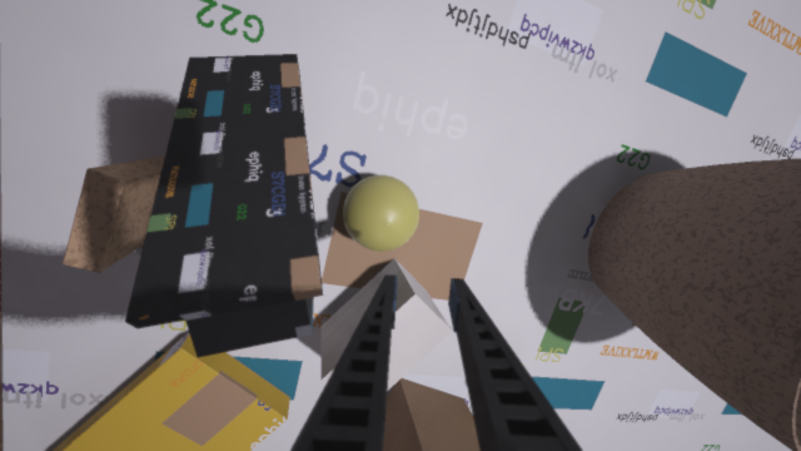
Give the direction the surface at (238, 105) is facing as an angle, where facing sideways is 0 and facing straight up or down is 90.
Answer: 39 degrees
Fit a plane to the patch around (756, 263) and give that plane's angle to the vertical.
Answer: 5 degrees
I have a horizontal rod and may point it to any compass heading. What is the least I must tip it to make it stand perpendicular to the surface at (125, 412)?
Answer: 90 degrees
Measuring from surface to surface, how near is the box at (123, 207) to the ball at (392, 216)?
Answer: 4.3 inches
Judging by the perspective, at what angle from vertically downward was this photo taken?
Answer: 21 degrees
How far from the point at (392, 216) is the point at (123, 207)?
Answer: 5.7 inches
